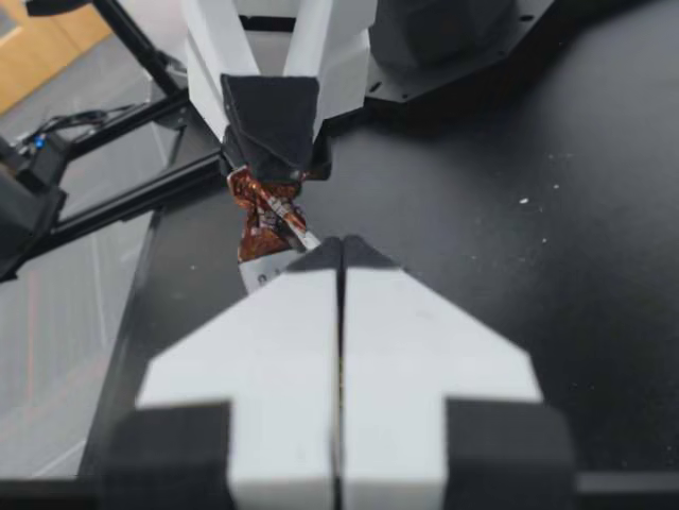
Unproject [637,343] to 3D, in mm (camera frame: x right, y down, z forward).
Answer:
(153, 40, 343)

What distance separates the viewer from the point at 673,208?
391 millimetres

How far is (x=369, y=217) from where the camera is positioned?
52.5 cm

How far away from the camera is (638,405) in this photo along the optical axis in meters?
0.321

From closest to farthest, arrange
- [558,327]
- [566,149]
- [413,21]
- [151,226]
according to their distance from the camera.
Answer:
[558,327] < [566,149] < [413,21] < [151,226]

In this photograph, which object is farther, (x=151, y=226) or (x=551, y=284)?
(x=151, y=226)

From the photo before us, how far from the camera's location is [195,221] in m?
0.661

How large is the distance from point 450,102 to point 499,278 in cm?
21.5

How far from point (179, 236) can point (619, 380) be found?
1.458 ft

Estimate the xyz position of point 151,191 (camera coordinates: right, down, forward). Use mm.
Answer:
(-200, -79, 730)

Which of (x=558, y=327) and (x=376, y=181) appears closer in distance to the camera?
(x=558, y=327)

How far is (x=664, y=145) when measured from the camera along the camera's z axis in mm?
428

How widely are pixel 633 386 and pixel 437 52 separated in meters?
0.366

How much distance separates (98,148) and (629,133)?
27.69 inches

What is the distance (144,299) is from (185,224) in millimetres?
92

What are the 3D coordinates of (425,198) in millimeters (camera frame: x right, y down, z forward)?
(67, -50, 508)

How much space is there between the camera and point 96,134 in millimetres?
908

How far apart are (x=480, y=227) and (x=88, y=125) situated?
0.688 meters

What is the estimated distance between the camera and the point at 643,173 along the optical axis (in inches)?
16.53

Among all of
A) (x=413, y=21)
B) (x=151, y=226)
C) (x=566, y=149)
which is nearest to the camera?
(x=566, y=149)

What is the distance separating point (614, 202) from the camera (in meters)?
0.416

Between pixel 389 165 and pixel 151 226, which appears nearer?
pixel 389 165

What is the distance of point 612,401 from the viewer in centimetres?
32.8
